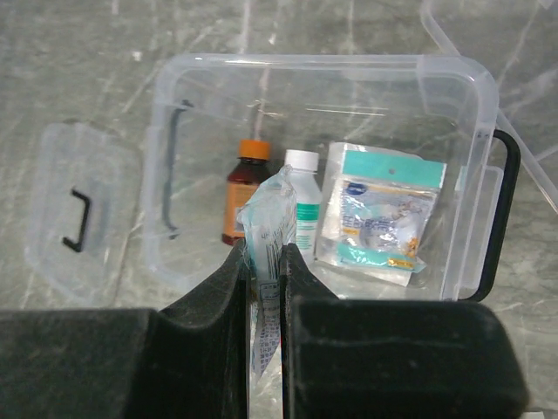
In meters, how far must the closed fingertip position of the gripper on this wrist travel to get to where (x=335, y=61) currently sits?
0.112

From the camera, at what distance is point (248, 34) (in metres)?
0.346

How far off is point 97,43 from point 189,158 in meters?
0.209

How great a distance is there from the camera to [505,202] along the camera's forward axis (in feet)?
0.660

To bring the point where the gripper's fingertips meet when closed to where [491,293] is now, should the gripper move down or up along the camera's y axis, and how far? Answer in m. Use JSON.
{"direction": "down", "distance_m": 0.053}

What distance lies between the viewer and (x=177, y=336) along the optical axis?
44 mm

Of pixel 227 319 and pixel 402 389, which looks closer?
pixel 402 389

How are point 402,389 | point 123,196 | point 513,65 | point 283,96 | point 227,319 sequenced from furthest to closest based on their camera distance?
point 123,196 > point 283,96 > point 513,65 > point 227,319 > point 402,389

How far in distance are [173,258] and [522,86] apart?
0.300 m

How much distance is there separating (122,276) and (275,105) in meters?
0.297

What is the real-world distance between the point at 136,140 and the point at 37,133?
19.7cm

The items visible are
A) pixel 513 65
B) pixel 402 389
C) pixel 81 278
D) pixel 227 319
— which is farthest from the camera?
pixel 81 278

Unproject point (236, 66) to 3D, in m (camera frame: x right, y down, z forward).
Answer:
(-0.031, -0.090, 0.219)

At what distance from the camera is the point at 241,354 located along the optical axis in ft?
0.310

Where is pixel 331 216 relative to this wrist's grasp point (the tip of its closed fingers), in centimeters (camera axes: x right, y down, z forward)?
(4.4, -0.9, 15.3)

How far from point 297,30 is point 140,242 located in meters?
0.303

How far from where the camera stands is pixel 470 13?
10.49 inches

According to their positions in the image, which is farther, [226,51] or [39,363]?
[226,51]

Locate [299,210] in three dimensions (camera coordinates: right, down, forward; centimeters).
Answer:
(1.2, 0.3, 29.0)

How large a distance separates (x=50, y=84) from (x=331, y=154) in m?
0.425

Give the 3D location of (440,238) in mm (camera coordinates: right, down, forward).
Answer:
(130, 27, 287)

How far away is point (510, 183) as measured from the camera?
7.92 inches

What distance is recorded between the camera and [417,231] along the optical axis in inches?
10.39

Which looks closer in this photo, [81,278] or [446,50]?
[446,50]

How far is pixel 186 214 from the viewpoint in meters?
0.395

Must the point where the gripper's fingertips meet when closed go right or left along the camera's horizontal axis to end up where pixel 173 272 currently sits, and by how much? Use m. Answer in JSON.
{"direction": "left", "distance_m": 0.080}

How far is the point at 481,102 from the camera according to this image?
0.164m
